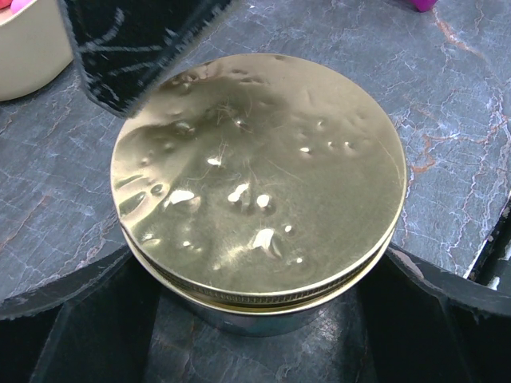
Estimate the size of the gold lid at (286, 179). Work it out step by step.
True span ≈ 7.7 cm
Edge pixels: (111, 179), (406, 179)
Span in the image = 406 - 111 = 295 px
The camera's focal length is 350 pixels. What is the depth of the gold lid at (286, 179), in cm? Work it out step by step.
Distance = focal length * true span / span in the image = 350 * 7.7 / 295 = 9.1 cm
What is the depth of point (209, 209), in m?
0.085
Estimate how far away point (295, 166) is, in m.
0.091
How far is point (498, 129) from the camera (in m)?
0.184
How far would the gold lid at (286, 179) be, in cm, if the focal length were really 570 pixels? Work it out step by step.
Distance = focal length * true span / span in the image = 570 * 7.7 / 295 = 14.9 cm
